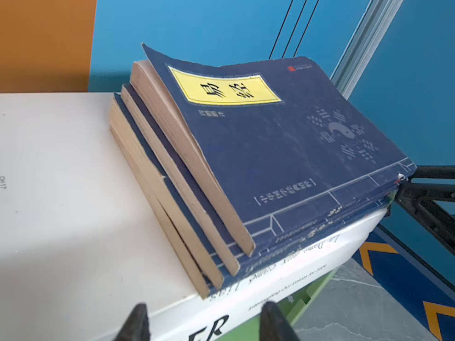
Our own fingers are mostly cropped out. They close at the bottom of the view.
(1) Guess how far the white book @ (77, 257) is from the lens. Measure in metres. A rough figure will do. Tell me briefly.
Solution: That's 0.14 m.
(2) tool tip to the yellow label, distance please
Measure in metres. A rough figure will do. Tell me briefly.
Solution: It measures 0.14 m.
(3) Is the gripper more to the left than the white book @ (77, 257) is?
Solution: No
